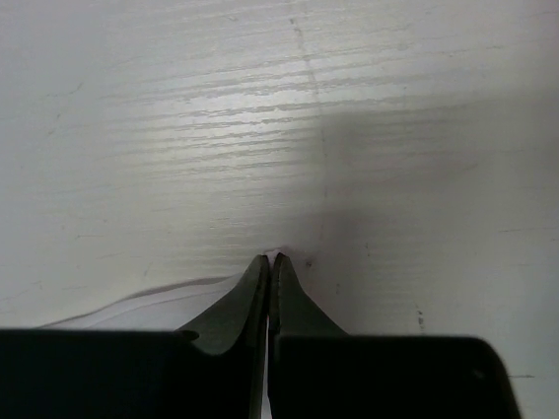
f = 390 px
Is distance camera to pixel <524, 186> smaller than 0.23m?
yes
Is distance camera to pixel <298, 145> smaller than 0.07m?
no
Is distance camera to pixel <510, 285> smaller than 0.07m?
no
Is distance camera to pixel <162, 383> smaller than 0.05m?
yes
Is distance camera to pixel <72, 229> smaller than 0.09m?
no
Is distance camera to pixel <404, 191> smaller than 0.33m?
yes
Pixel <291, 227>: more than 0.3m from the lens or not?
no
